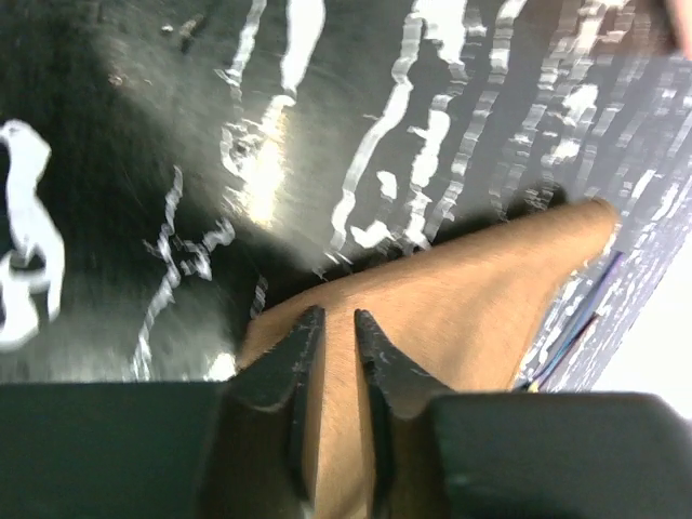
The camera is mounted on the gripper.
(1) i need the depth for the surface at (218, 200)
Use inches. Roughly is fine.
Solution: 5
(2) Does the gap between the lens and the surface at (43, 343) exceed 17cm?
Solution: no
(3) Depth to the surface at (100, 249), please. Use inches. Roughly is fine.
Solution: 4
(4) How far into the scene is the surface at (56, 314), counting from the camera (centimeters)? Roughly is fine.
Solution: 10
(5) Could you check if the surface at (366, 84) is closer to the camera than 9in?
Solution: yes
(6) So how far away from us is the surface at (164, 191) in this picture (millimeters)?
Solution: 108
